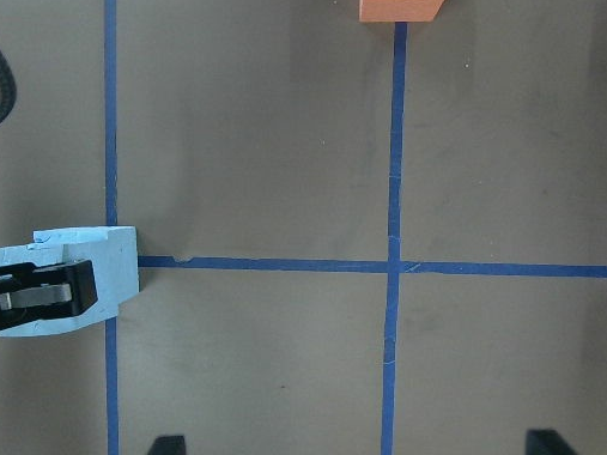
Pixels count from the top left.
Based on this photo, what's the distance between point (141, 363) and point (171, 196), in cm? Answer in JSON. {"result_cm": 15.0}
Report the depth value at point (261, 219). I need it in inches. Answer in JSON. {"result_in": 18.8}
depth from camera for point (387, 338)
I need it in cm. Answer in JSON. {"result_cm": 47.8}
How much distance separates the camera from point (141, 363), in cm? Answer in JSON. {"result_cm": 49.2}
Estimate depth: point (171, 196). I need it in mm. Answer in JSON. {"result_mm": 481}
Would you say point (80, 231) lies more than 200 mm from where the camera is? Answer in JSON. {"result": true}
